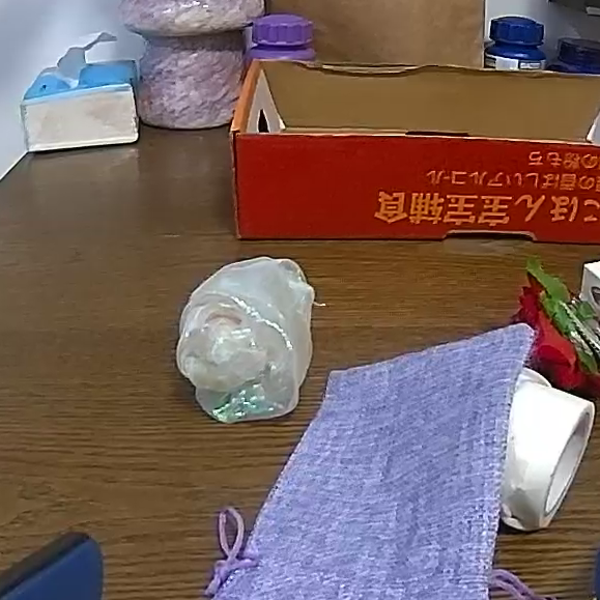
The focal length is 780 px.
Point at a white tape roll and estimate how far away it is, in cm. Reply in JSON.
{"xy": [548, 456], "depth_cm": 25.3}
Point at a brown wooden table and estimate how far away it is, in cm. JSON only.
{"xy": [46, 301], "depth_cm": 41.7}
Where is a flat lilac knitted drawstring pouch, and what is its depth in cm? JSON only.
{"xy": [388, 487], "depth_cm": 27.9}
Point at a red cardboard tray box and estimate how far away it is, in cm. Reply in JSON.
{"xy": [460, 187], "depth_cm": 46.5}
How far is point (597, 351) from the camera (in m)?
0.337
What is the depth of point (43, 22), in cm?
72.7
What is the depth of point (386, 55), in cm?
68.9
